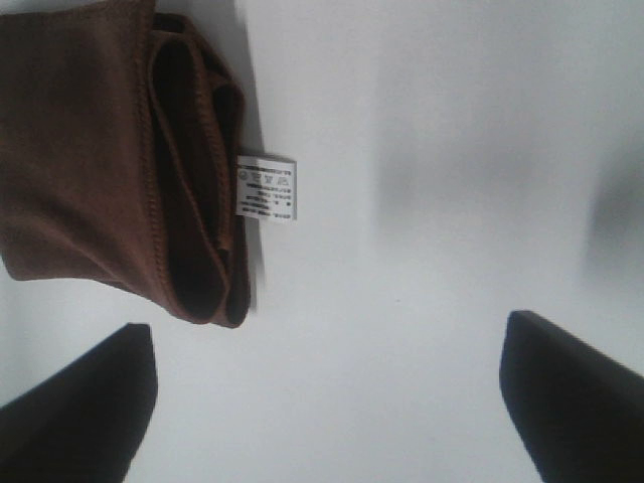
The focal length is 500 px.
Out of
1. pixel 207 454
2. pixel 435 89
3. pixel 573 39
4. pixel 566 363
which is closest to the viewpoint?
pixel 566 363

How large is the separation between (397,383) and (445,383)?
0.02 meters

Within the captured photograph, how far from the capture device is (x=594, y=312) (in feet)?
0.52

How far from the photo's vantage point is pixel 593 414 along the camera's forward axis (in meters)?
0.09

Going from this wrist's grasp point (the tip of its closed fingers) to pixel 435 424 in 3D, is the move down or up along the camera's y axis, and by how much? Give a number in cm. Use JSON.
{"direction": "down", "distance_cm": 4.8}

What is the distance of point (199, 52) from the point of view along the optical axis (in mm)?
181

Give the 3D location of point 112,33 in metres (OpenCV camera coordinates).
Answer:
(-0.080, -0.073, 0.194)

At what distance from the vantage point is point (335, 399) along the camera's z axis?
22.5cm

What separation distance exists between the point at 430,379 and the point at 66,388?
0.467 ft

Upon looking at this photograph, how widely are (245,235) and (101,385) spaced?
0.13 meters

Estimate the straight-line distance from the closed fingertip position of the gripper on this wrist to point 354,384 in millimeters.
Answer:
104

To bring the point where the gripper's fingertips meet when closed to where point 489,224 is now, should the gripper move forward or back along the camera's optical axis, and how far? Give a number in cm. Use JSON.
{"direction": "forward", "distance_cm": 4.6}

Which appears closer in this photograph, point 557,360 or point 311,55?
point 557,360

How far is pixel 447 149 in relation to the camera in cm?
16.6

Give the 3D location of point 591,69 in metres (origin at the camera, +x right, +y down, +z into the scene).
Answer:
(0.074, -0.042, 0.140)

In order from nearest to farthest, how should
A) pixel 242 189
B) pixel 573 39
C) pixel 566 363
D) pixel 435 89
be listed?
pixel 566 363 < pixel 573 39 < pixel 435 89 < pixel 242 189

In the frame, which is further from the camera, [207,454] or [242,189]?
[207,454]

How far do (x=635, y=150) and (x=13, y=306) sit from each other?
0.37 meters

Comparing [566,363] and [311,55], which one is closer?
[566,363]

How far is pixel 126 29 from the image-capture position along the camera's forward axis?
0.19 metres

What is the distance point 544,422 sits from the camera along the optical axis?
101 millimetres

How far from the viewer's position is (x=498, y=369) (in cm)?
18.1

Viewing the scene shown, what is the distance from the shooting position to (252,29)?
189 mm

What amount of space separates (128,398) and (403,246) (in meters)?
0.11

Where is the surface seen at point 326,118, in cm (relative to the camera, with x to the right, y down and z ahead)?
(0.2, -3.9, 18.5)

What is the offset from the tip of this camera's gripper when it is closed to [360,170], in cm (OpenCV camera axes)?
(1.4, -5.1, 6.4)

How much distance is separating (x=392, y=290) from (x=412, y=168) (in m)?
0.05
